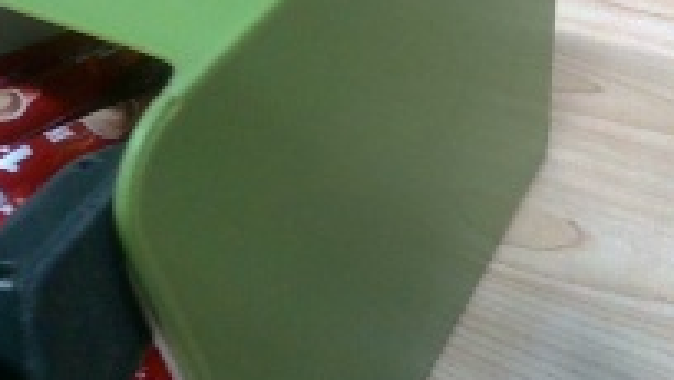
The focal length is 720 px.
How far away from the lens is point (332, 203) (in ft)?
0.38

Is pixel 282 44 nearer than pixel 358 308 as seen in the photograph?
Yes

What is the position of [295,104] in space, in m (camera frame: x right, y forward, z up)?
(-0.005, 0.098, 0.012)

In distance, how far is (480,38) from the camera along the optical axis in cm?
15.0

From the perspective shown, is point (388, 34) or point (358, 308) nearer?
point (388, 34)

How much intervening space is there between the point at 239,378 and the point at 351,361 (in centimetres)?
3.8

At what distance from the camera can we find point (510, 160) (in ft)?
0.64

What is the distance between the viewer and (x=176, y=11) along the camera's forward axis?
88 mm

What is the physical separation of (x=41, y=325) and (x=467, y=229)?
0.430 feet

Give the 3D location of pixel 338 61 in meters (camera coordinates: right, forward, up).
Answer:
(0.000, 0.104, 0.019)

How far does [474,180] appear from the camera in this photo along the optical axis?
173mm

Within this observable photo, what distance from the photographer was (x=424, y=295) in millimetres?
167

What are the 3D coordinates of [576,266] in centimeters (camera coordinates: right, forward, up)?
(6.8, 20.4, -2.2)

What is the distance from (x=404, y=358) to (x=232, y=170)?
92mm

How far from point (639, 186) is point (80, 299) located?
190 millimetres

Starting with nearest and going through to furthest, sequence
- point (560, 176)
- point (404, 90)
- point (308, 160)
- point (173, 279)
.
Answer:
point (173, 279)
point (308, 160)
point (404, 90)
point (560, 176)

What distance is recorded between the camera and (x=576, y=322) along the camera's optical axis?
19.2 centimetres

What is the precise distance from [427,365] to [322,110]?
103mm

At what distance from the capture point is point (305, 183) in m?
0.11

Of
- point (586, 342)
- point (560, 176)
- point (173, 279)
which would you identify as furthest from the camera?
point (560, 176)

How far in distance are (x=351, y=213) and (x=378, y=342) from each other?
0.04 m

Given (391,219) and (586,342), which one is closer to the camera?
(391,219)

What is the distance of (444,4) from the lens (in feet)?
0.42
